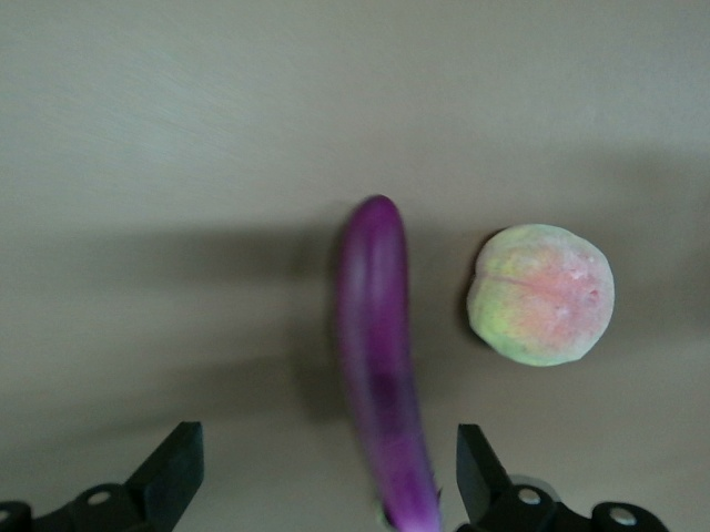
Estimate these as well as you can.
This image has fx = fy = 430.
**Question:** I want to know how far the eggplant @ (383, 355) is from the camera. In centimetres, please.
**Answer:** It's 23.2 centimetres away.

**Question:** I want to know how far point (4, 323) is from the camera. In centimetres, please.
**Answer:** It's 19.7 centimetres away.

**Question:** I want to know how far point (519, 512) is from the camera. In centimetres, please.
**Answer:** It's 9.8 centimetres away.

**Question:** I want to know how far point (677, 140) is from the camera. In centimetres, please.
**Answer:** It's 29.5 centimetres away.

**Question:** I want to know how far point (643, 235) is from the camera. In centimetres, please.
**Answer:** It's 30.4 centimetres away.

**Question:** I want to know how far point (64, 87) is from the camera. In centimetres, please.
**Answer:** It's 18.7 centimetres away.

